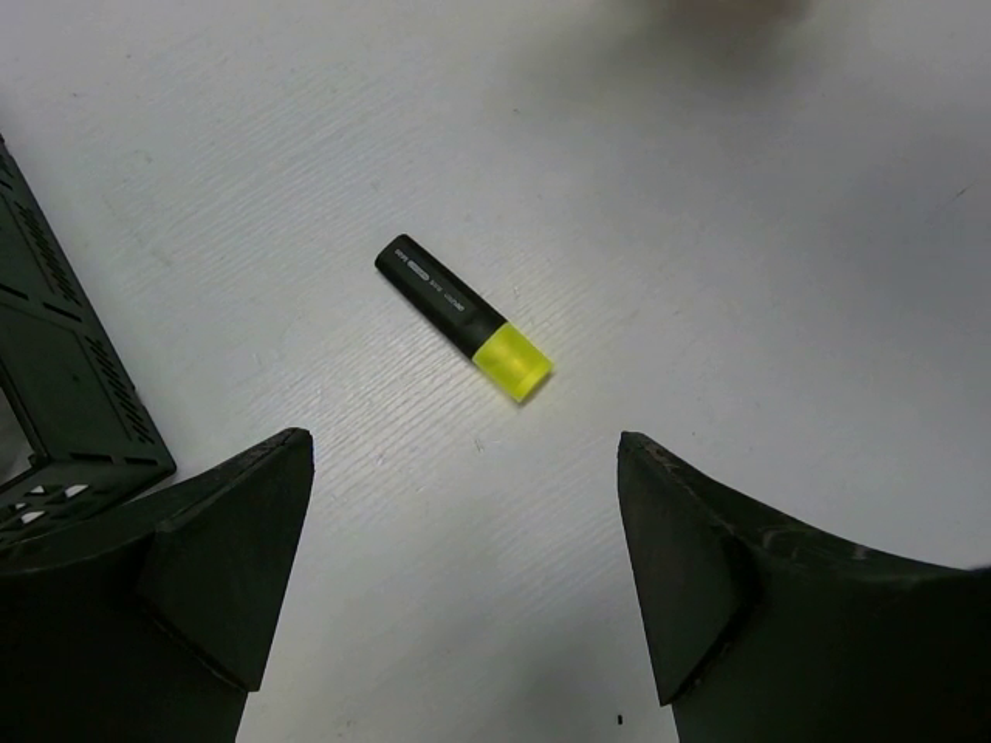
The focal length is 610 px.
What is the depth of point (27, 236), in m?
0.294
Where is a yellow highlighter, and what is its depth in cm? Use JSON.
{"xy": [445, 301], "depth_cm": 30.5}
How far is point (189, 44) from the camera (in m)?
0.347
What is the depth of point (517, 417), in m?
0.309
